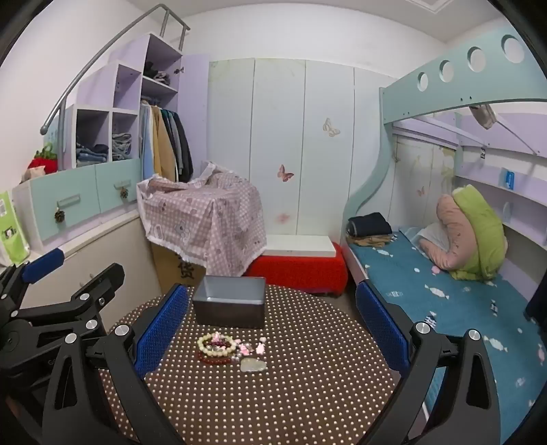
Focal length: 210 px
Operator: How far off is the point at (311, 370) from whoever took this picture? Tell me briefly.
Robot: The depth of the point at (311, 370) is 0.294 metres.
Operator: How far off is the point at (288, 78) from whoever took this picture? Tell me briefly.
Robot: The depth of the point at (288, 78) is 1.353 metres.
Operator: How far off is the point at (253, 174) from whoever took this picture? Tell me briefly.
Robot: The depth of the point at (253, 174) is 1.632 metres.
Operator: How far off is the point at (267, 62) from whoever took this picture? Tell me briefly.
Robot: The depth of the point at (267, 62) is 1.316 metres.
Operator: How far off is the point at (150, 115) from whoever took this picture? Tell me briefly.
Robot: The depth of the point at (150, 115) is 1.008 metres.
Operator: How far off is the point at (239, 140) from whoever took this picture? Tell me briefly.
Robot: The depth of the point at (239, 140) is 1.548 metres.
